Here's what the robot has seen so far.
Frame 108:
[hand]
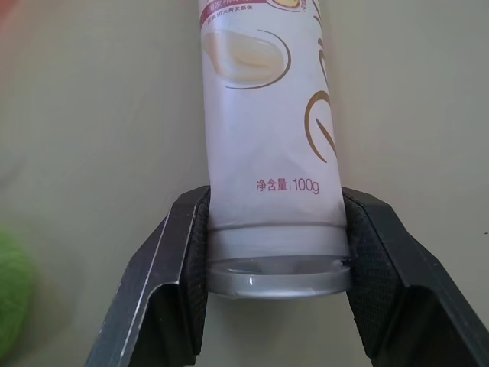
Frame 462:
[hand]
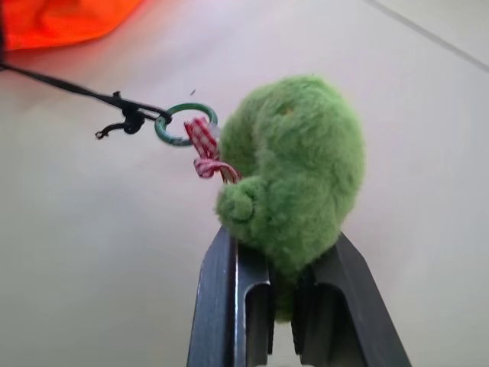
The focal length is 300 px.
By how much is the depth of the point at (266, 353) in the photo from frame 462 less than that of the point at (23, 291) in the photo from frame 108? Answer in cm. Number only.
3.6
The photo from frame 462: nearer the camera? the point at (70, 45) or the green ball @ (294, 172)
green ball @ (294, 172)
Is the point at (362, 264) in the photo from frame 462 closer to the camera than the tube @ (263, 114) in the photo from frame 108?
yes
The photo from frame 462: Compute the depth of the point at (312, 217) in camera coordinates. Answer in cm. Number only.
6.2
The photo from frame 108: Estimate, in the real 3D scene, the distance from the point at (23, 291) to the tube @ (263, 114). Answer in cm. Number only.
9.9
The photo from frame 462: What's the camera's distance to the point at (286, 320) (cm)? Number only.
7.4
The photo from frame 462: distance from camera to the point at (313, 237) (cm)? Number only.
6.3
